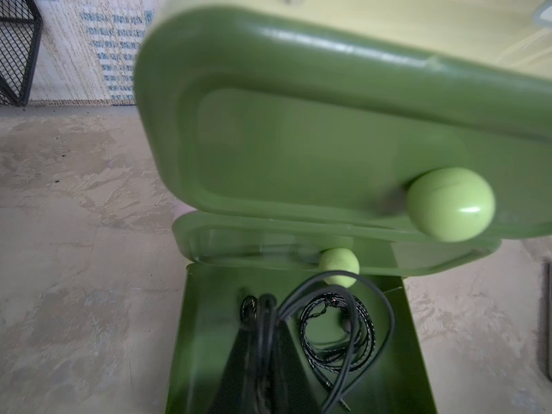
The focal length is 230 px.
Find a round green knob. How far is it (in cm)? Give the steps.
Position in the image: (450, 196)
Opposite edges: (451, 167), (451, 242)
Size in pixels = 242 − 167 = 75 px
Actual size ≈ 2.2 cm
Distance = focal length × actual size / size in pixels = 230 × 2.2 / 75 = 6.7 cm
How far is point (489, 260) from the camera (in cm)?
31.2
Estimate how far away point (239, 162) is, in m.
0.070
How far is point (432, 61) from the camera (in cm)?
5.0
